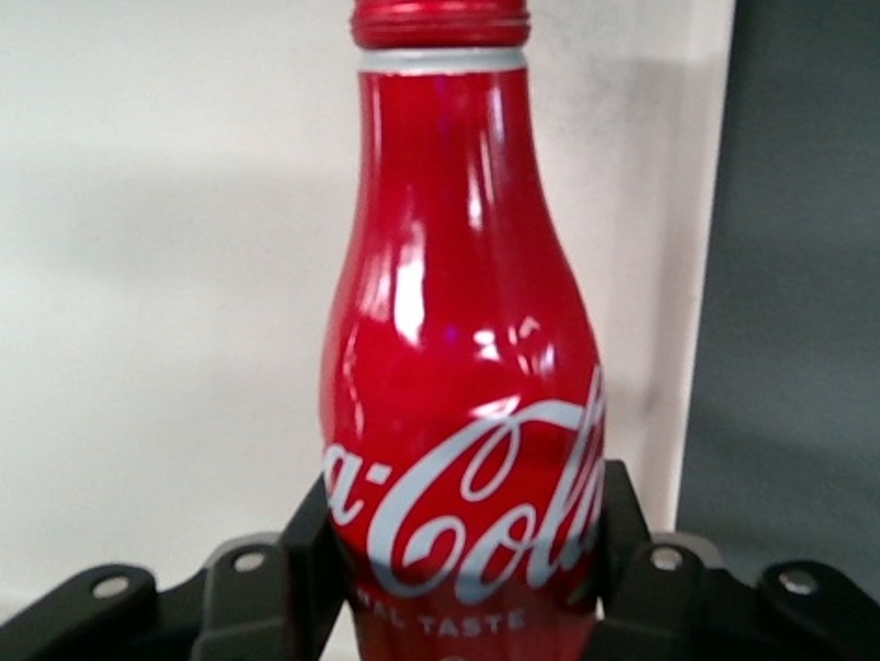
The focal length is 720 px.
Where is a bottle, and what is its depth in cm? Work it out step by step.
Pixel: (460, 404)
Edge pixels: (333, 303), (581, 303)
Apparent size = 581 - 333 = 248 px
Real size: about 4.3 cm
Distance = focal length * real size / apparent size = 720 * 4.3 / 248 = 12.5 cm
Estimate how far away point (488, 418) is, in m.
0.12
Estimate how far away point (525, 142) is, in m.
0.12
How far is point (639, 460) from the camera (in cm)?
21.7
